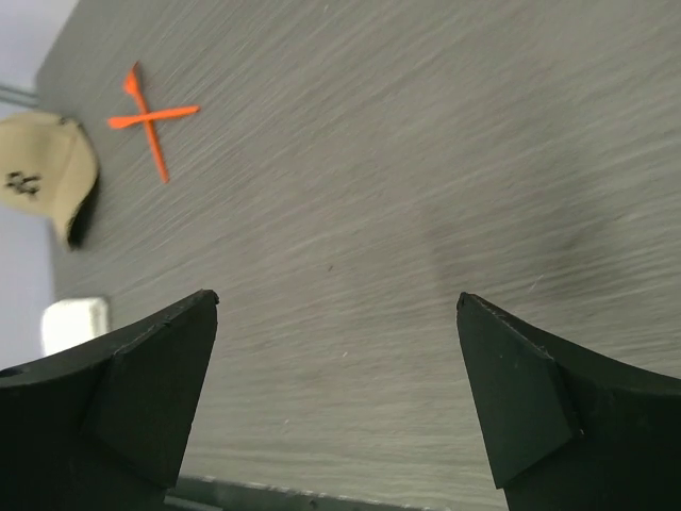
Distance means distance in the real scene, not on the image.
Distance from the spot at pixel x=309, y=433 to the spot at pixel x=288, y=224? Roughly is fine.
about 17cm
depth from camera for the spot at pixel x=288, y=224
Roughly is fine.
about 34cm
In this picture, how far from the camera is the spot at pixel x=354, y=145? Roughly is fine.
about 30cm
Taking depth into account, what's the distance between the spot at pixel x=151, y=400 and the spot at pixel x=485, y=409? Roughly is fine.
about 9cm
